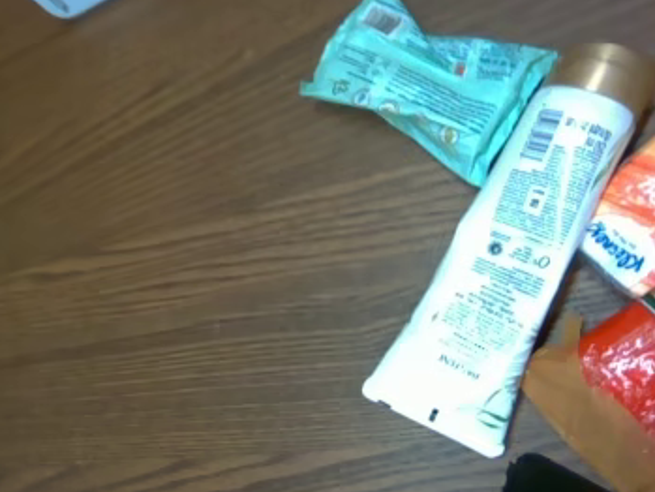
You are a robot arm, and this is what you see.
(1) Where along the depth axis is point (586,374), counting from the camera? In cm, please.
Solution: 31.2
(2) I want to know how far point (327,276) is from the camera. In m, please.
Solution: 0.395
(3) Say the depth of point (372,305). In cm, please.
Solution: 38.3
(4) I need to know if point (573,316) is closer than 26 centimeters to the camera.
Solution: no
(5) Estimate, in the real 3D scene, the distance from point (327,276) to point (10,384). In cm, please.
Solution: 29.1
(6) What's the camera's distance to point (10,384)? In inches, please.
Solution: 18.5
